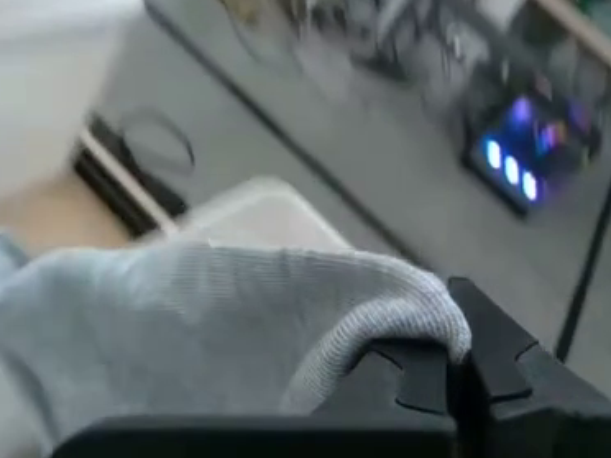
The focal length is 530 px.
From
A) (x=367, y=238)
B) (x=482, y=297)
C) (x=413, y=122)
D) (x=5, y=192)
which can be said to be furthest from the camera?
(x=413, y=122)

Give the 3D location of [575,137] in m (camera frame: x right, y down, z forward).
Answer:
(1.317, -0.449, 2.431)

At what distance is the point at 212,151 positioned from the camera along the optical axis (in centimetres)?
206.5

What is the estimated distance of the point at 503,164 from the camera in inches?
106.18

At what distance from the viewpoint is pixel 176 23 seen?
246.2 cm

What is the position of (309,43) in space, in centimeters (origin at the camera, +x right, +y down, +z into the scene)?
(3.0, -101.4, 289.7)

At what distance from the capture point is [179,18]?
2.502 m

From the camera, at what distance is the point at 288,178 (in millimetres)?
2154

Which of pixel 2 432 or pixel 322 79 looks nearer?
pixel 2 432

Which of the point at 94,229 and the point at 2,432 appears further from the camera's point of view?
the point at 94,229

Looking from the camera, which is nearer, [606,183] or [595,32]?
[595,32]

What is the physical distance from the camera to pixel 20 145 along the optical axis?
47.4 cm

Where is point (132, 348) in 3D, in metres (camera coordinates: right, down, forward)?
(-0.040, 0.028, 0.133)

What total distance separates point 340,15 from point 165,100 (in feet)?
5.365

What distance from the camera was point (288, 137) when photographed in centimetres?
232.0

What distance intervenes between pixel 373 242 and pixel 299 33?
1.414 metres

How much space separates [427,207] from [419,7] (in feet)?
4.785

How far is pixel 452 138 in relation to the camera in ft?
9.696

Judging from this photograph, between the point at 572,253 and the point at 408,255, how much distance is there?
1.171 meters

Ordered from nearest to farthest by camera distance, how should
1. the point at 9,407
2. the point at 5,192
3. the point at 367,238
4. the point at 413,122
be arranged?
the point at 9,407, the point at 5,192, the point at 367,238, the point at 413,122

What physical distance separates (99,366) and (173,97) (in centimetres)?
214.1

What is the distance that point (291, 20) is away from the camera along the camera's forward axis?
2965 millimetres

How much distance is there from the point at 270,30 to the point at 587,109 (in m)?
1.705
